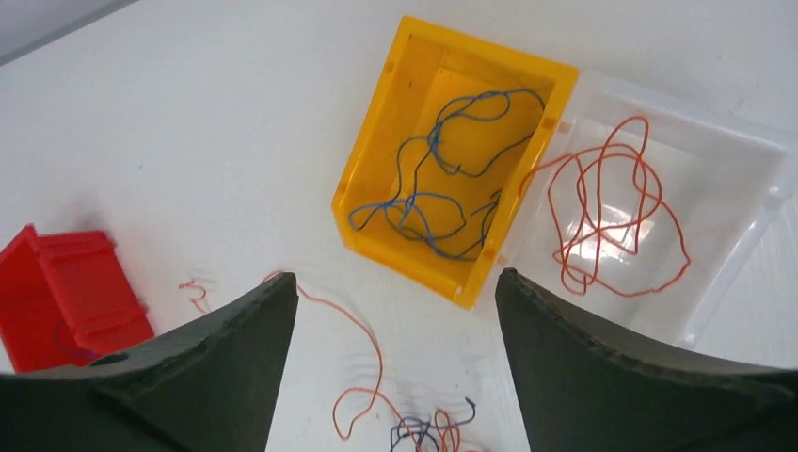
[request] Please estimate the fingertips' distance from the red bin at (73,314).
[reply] approx 42.0 centimetres
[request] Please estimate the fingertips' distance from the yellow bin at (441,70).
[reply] approx 23.6 centimetres
